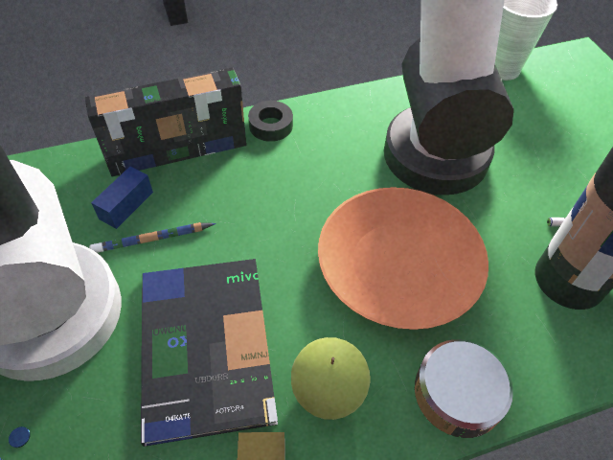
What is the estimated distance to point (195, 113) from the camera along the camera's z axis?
2.144 feet

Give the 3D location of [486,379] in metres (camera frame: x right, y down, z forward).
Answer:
(0.164, 0.136, 0.505)

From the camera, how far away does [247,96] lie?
7.101 ft

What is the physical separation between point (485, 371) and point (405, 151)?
28.3cm

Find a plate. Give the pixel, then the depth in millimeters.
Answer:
(403, 258), 619 millimeters

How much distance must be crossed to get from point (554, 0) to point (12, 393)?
0.796 meters

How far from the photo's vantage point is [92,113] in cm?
61.1

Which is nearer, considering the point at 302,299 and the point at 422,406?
the point at 422,406

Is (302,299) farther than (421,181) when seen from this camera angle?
No

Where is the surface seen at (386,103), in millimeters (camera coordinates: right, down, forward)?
(113, -177, 778)

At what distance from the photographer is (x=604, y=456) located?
1386mm

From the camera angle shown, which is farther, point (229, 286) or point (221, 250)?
point (221, 250)

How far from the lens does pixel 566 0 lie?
2612 millimetres

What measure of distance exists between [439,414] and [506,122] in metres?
0.317

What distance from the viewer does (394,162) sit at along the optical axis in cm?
68.2

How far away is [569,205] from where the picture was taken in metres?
0.675

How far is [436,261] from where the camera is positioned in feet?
2.027

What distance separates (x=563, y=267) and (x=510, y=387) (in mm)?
141
